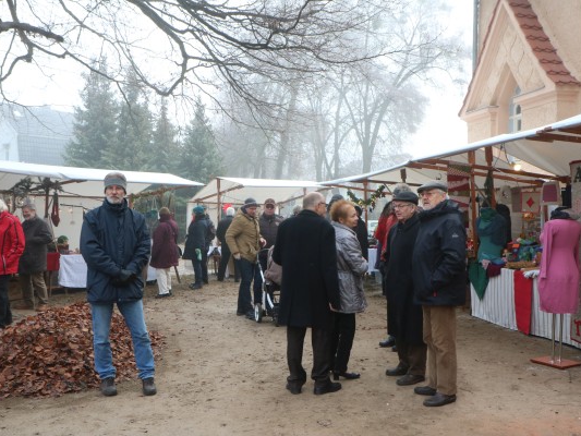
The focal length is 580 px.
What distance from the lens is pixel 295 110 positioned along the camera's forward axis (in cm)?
975

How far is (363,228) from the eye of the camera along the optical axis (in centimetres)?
951

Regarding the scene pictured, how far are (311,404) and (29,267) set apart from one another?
6.67 m

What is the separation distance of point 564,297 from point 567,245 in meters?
0.51

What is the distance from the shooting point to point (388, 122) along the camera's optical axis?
1592 inches

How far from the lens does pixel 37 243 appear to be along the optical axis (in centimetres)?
969

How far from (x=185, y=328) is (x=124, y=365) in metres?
2.42

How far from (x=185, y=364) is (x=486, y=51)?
9941 millimetres

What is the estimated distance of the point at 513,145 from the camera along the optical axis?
8.90 meters

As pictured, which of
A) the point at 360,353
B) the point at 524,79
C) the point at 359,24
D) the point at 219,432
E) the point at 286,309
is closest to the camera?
the point at 219,432

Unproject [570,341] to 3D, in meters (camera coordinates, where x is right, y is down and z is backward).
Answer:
(3.22, 1.42, -6.59)

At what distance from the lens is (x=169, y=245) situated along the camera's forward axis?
1162 cm

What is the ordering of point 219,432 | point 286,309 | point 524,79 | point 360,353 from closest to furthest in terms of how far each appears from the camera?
point 219,432, point 286,309, point 360,353, point 524,79

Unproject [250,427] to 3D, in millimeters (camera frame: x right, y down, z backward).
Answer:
(-304, 1586, -4387)

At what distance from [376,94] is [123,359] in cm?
3448

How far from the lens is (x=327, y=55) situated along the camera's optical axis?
864 centimetres

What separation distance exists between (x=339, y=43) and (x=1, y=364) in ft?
20.1

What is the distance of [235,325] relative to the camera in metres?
8.63

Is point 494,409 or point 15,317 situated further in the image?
point 15,317

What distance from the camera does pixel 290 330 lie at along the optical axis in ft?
16.8

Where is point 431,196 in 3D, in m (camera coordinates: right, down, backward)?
(1.15, -0.17, -4.73)

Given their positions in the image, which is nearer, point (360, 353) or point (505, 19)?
point (360, 353)

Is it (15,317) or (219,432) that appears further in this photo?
(15,317)
